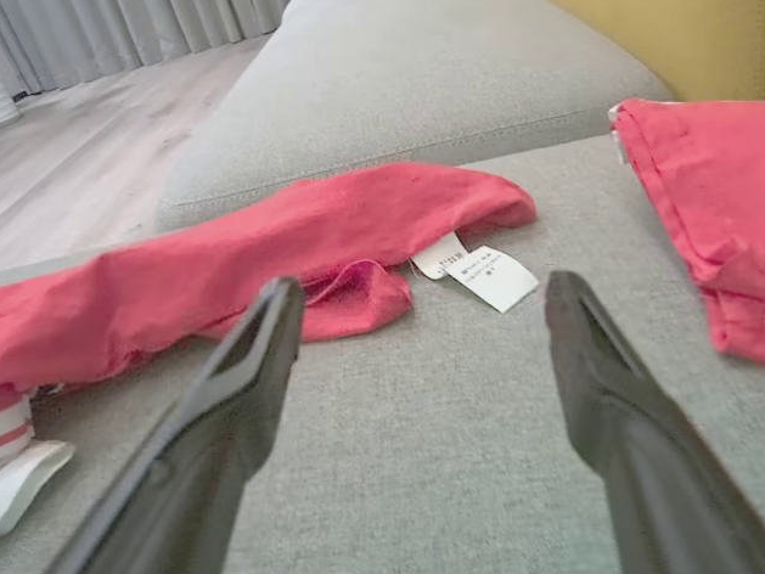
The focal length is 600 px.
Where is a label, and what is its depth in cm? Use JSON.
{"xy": [488, 268], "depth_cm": 27.1}
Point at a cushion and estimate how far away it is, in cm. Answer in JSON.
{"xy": [444, 71], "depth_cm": 66.3}
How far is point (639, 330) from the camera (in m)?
0.23
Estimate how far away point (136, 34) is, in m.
3.51
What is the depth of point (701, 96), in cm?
58.8
